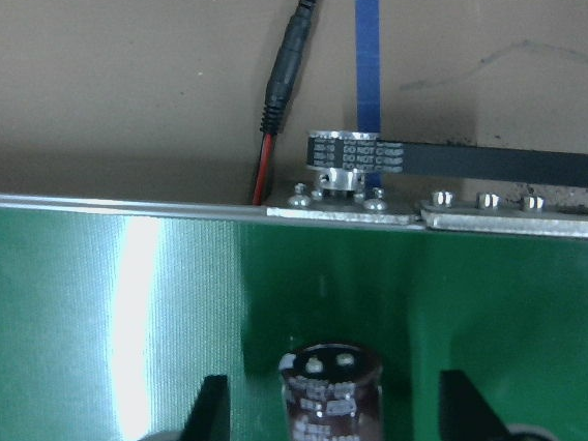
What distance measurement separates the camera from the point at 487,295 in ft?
0.495

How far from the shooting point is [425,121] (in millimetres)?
206

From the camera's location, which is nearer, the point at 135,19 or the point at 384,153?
the point at 384,153

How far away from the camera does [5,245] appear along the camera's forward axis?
0.533ft

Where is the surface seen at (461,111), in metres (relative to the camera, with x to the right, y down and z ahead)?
(0.072, -0.047, 0.204)

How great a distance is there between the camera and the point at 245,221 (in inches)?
5.96

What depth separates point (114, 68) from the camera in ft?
0.696

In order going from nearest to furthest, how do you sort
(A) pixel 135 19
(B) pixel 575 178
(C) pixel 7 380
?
1. (B) pixel 575 178
2. (C) pixel 7 380
3. (A) pixel 135 19

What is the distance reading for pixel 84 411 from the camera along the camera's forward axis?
0.171 meters

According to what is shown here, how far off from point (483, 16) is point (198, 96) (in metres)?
0.126

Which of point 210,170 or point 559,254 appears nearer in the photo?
point 559,254

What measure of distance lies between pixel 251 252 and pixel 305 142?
7.6 centimetres

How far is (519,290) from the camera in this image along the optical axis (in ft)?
0.491

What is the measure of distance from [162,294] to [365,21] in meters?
0.138

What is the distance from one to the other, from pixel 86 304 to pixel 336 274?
85 mm

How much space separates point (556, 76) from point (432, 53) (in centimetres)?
5.3

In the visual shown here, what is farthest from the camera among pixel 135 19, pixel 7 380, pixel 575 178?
pixel 135 19

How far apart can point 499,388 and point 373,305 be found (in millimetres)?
51

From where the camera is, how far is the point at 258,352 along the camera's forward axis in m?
0.161

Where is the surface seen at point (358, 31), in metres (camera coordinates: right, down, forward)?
(0.027, -0.080, 0.201)

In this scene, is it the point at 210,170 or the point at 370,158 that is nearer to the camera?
the point at 370,158

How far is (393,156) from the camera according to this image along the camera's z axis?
161 mm

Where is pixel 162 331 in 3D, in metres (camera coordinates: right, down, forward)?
(-0.044, 0.038, 0.162)
